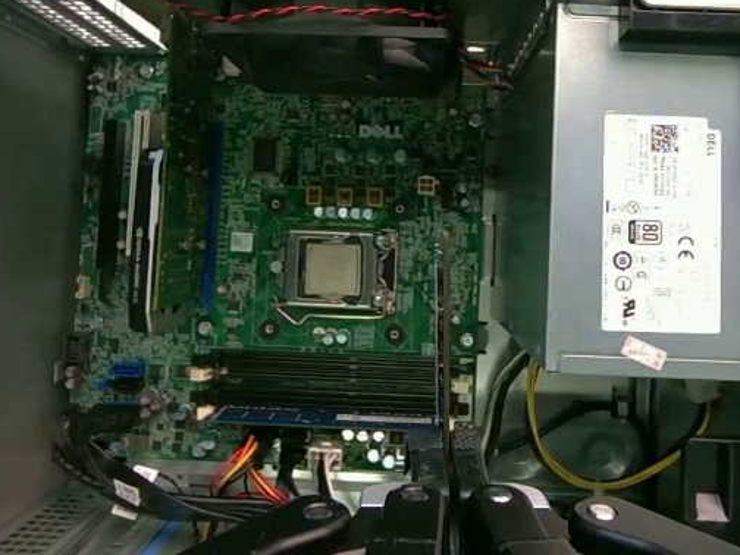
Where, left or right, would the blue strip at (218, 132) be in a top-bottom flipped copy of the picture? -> Left
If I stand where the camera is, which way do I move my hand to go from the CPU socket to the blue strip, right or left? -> Left
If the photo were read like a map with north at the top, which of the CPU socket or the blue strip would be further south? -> The CPU socket
